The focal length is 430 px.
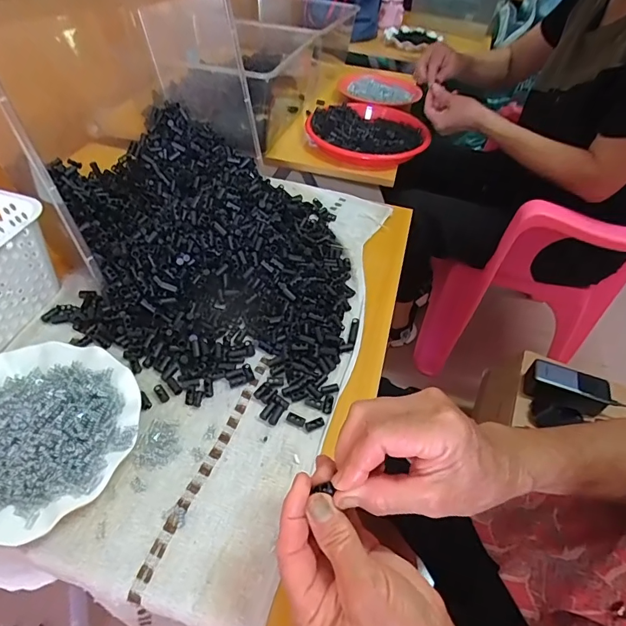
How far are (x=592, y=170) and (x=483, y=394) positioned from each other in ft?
1.579

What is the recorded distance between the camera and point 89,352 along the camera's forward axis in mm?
434

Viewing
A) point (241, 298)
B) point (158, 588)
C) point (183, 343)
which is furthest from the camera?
point (241, 298)

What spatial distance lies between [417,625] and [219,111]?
2.642 feet

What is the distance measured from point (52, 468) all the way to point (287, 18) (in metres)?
1.346

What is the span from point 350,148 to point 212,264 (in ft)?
1.288

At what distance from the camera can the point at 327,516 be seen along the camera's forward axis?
0.269 m

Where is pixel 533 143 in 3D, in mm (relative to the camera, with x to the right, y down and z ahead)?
(369, -285, 716)

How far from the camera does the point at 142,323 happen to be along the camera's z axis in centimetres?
46.8

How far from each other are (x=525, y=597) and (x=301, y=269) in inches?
15.28

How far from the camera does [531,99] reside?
826 mm

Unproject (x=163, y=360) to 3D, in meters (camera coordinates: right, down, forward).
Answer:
(-0.159, 0.051, 0.454)

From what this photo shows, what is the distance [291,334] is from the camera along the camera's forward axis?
0.481 m

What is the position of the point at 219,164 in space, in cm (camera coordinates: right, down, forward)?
(-13.1, -20.8, 59.9)

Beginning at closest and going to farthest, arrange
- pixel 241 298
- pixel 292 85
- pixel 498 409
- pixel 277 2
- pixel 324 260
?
pixel 241 298 → pixel 324 260 → pixel 498 409 → pixel 292 85 → pixel 277 2

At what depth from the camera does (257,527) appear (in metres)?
0.357

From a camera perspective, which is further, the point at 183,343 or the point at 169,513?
the point at 183,343

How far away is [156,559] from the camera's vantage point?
13.18 inches

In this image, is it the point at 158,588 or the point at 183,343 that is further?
the point at 183,343

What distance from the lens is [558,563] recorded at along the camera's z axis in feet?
1.211

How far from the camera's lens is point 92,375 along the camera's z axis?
0.415m

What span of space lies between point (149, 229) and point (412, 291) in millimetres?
836
